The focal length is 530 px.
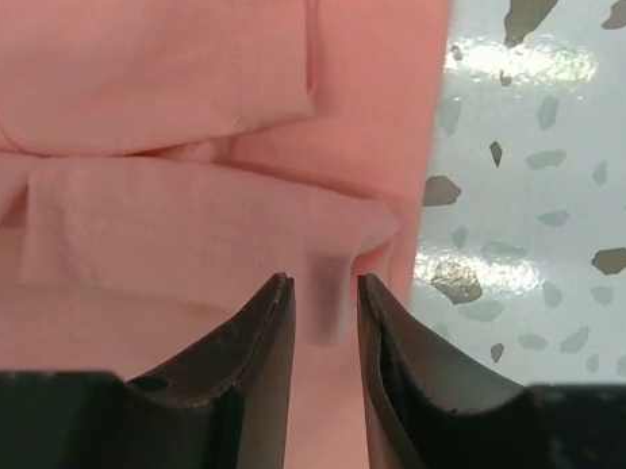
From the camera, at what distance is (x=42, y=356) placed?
20.7cm

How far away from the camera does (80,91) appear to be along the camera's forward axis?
181mm

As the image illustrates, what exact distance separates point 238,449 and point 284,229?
0.111 m

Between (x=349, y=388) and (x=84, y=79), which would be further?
(x=349, y=388)

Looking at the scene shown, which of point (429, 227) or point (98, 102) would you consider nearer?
point (98, 102)

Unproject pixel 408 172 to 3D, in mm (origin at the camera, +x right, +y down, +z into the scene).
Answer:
(35, -23, 192)

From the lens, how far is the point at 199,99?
18.0 centimetres

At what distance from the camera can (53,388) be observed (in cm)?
3.4

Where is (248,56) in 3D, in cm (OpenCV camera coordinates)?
(-2.1, -5.9, 17.5)

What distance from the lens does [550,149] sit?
191 mm

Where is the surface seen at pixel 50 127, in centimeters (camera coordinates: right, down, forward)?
(-9.1, -3.7, 18.6)

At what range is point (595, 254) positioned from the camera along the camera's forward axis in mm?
202

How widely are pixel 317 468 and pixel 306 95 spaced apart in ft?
0.480

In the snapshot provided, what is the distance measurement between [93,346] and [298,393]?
80mm

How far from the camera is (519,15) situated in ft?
0.585

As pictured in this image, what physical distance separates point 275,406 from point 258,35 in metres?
0.119

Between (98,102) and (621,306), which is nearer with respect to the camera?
(98,102)

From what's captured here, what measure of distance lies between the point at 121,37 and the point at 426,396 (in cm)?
15.8

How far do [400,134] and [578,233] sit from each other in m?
0.079

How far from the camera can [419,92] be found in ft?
0.605

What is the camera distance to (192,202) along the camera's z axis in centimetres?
17.5
